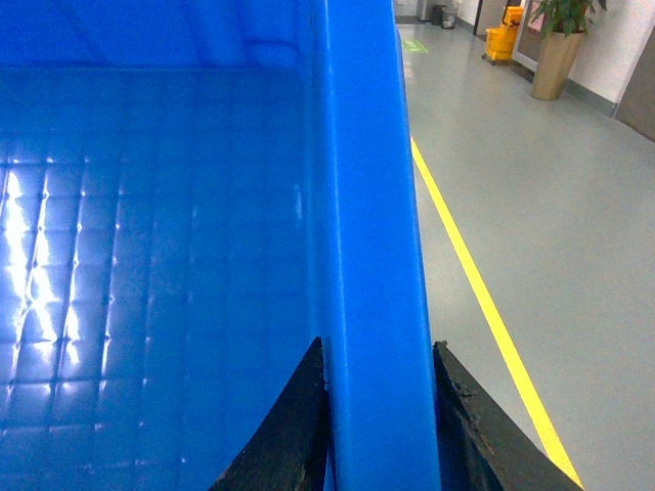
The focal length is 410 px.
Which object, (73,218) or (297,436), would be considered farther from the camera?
(73,218)

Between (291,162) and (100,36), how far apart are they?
5.89 inches

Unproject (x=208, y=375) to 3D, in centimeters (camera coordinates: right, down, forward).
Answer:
(-6.4, 6.3, 21.1)

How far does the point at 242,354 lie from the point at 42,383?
0.334 ft

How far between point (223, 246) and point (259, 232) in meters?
0.021

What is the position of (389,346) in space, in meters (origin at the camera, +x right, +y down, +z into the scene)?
(0.009, 0.016, 0.070)

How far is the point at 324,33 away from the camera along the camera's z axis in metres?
0.085

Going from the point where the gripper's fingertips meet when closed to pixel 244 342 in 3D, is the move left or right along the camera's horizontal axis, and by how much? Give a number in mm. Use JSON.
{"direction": "left", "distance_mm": 56}

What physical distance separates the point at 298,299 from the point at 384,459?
0.533 ft

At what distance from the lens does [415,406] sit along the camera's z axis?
6.7 centimetres

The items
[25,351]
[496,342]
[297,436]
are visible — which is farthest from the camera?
[496,342]

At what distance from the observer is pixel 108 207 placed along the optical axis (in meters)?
0.235

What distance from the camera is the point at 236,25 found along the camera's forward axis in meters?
0.256

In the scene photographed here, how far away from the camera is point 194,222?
9.18 inches

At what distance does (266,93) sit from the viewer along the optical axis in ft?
0.843

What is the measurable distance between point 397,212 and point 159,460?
19.0 cm

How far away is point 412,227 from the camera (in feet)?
0.243

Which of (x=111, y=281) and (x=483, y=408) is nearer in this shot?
(x=483, y=408)

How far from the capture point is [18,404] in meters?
0.206

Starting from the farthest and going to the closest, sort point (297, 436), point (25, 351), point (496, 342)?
point (496, 342), point (25, 351), point (297, 436)

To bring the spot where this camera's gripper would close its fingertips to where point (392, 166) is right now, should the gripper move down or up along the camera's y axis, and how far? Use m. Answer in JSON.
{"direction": "up", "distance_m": 0.040}

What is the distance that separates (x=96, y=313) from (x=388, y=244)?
0.203m

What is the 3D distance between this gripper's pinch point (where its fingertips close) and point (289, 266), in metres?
0.134

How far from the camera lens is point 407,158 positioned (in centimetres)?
7.9

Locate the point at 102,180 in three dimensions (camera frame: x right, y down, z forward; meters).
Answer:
(-0.135, -0.043, 0.240)

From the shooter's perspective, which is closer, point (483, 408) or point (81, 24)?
point (483, 408)

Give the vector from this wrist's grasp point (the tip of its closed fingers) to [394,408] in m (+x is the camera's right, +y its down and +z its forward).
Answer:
(0.001, 0.003, -0.034)
